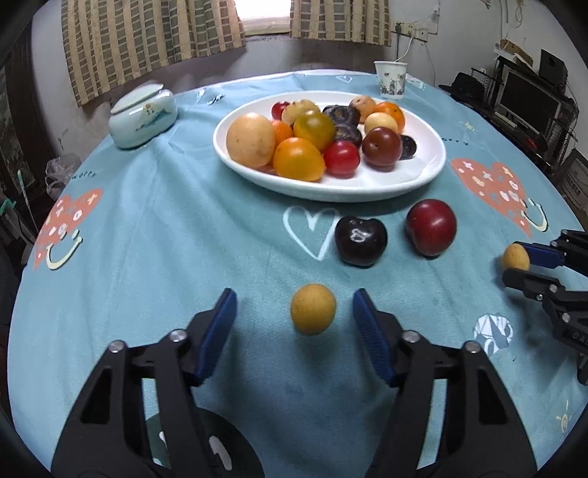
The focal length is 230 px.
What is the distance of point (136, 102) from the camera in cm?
25.0

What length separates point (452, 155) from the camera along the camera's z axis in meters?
0.235

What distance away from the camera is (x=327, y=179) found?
19.4 cm

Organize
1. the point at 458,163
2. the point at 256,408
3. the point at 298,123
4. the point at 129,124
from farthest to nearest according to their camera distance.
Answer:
the point at 129,124 > the point at 458,163 > the point at 298,123 > the point at 256,408

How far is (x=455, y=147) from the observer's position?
0.823ft

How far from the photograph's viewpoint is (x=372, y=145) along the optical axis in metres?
0.187

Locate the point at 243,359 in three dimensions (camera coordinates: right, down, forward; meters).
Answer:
(-0.028, 0.070, 0.109)

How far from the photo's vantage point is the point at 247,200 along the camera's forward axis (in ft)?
0.617

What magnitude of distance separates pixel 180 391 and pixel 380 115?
0.274 m

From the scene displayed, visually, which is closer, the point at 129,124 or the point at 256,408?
the point at 256,408

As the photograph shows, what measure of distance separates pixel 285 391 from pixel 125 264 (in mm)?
154

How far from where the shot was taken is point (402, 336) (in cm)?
7.3

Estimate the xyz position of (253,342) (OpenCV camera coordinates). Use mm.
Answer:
(-23, 62, 115)

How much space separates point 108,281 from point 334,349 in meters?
0.179

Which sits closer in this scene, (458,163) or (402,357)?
(402,357)

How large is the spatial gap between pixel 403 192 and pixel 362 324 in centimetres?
10.6

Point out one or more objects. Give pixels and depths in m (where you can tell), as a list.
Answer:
- dark plum (360, 241): 0.135 m
- small yellow fruit (312, 309): 0.111 m
- white oval plate (422, 176)
- red plum (431, 227): 0.129 m
- screen (529, 99)
- pale lidded ceramic jar (143, 114): 0.262 m

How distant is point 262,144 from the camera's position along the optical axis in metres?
0.163
